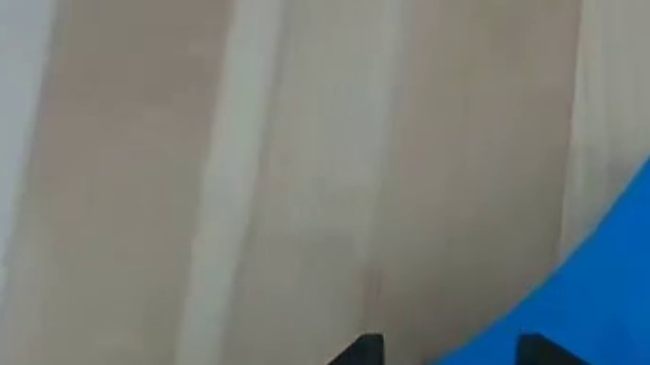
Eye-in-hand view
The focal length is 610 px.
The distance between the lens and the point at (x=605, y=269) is 4.6 inches.
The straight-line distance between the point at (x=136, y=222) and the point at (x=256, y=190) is 1.2 inches.
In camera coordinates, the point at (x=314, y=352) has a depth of 6.0 inches.
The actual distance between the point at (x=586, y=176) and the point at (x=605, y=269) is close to 1.7 inches.
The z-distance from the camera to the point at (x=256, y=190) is 6.4 inches.
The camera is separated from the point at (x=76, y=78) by 6.8 inches.
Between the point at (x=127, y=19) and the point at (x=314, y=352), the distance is 4.0 inches.
